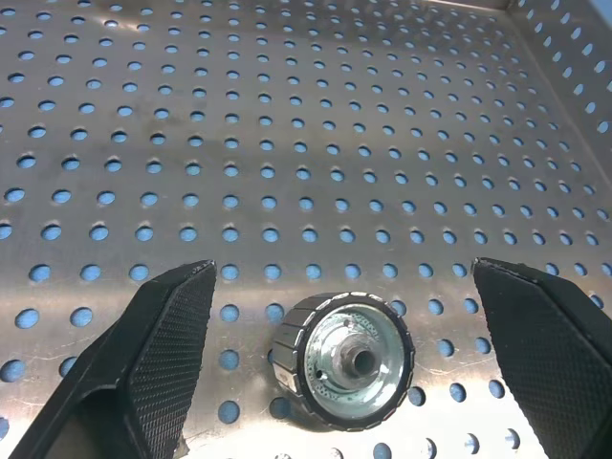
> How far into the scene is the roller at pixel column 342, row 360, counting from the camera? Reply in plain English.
I'd estimate 108 mm.
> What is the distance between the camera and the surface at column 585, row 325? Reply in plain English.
65 mm.
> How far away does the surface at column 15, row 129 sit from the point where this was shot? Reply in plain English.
I'd estimate 155 mm.
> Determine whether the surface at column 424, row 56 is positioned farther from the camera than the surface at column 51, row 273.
yep
